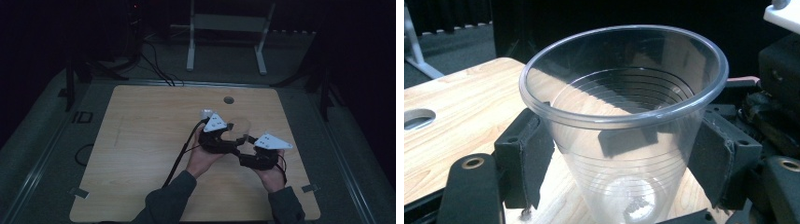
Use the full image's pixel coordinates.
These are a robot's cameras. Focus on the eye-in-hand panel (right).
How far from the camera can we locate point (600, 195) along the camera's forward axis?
89 millimetres

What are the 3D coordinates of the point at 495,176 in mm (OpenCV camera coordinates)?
(-31, 19, 64)

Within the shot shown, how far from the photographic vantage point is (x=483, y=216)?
5.1cm

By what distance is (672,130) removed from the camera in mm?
69

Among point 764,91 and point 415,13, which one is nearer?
point 764,91

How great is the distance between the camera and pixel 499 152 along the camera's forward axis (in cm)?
7.2

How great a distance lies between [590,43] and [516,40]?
4.706 ft

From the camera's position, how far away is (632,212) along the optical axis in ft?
0.30

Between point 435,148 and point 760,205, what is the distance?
34.8cm

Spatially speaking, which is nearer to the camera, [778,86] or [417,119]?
[778,86]

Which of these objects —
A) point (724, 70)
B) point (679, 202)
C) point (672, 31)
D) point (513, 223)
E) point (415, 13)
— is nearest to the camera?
point (724, 70)

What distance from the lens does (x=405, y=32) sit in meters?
1.28

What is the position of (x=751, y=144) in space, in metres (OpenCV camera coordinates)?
(0.048, 0.010, 0.072)

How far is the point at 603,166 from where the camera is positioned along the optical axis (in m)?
0.08

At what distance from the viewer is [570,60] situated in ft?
0.39

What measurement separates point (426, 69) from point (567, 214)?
1618 millimetres

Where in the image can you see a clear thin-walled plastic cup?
(625, 123)

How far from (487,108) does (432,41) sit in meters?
1.95
